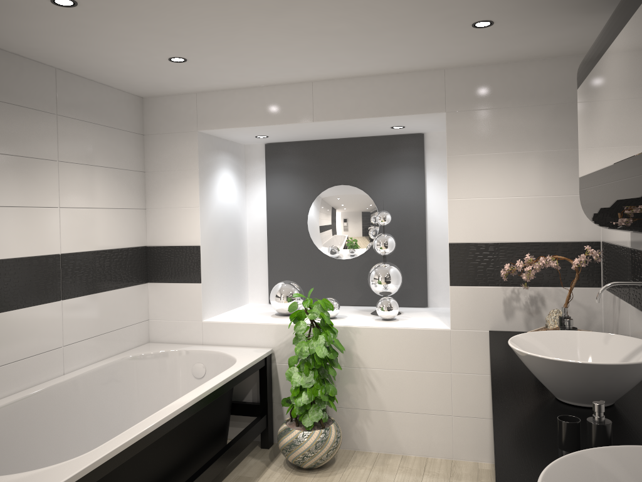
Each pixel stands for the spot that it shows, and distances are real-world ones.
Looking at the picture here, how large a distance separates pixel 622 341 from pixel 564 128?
1.53 meters

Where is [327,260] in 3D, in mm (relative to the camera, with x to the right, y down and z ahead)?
(55, 314, 4665)

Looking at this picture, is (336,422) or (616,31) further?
(336,422)

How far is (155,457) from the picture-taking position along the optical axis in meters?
2.69

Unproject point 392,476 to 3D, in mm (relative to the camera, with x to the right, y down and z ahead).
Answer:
(434, 1547, 3388)

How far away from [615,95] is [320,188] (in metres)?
3.05

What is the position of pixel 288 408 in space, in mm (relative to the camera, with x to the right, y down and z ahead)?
(-232, 1304, 3911)

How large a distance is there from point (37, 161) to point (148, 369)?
160 cm

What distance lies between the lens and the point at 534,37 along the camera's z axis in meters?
3.00

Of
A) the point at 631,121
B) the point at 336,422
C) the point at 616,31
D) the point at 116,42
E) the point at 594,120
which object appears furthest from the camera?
the point at 336,422

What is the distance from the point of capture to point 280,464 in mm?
3599

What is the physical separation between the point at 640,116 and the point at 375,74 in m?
2.35

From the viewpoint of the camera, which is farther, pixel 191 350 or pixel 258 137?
pixel 258 137

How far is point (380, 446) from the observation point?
3.73 meters

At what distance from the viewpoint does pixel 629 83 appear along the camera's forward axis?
5.29ft

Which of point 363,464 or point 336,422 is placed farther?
point 336,422

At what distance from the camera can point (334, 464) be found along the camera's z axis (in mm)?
3580

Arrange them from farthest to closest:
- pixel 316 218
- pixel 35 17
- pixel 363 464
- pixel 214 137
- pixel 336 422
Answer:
pixel 316 218, pixel 214 137, pixel 336 422, pixel 363 464, pixel 35 17

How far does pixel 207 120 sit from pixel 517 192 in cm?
221

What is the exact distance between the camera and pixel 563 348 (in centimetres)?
240

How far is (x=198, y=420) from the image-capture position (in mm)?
3089

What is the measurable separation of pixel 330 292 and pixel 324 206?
722 mm

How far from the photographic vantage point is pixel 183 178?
412 cm
